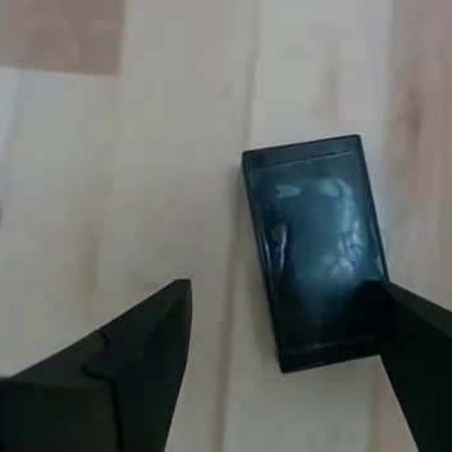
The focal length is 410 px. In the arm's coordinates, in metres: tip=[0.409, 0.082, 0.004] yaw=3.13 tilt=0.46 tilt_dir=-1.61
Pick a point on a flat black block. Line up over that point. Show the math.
Flat black block: pixel (319, 252)
Spot straight below the gripper: (284, 296)
Offset right in the picture ≈ 0.008 m
Offset up in the picture ≈ 0.011 m
Picture right, in the arm's axes = (cos(yaw), sin(yaw)) = (cos(3.13), sin(3.13)) = (-1.000, 0.012)
Picture up, in the arm's axes = (-sin(yaw), cos(yaw)) = (-0.012, -1.000)
Move = offset right × picture right + offset up × picture up = 0.008 × (-1.000, 0.012) + 0.011 × (-0.012, -1.000) = (-0.008, -0.011) m
Target = tip + move = (0.409, 0.082) + (-0.008, -0.011) = (0.401, 0.071) m
Distance to move = √((-0.008)² + (-0.011)²) = 0.014 m
Lined up before moving (within 0.02 m)? 0.014 < 0.02, so yes
